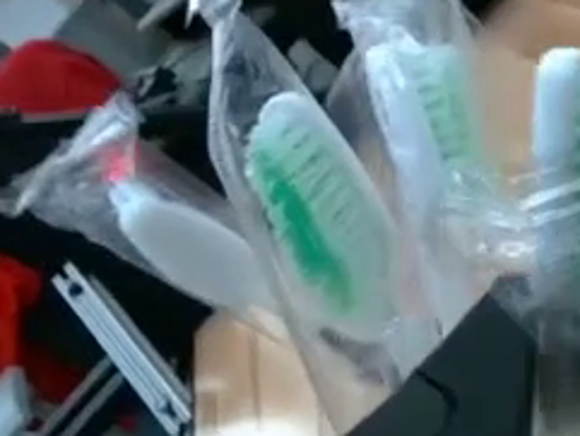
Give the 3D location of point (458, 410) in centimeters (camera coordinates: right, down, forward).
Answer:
(1.5, 1.7, 6.7)

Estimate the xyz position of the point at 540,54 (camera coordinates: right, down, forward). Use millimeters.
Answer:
(153, -101, 459)

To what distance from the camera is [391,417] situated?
6.7cm

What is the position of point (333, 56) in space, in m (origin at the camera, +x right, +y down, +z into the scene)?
(0.061, -0.219, 1.072)

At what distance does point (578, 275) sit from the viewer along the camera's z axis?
8.1 cm

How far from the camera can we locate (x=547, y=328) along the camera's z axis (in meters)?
0.084

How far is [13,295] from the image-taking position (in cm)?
154.2

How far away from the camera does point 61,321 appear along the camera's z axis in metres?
1.580

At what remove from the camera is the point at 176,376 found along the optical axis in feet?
1.964

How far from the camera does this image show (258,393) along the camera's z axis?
0.495 meters

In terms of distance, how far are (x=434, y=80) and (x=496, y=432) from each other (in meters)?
0.064

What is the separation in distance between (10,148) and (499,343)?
55.9 centimetres

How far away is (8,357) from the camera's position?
152.6cm

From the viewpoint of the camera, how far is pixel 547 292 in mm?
83
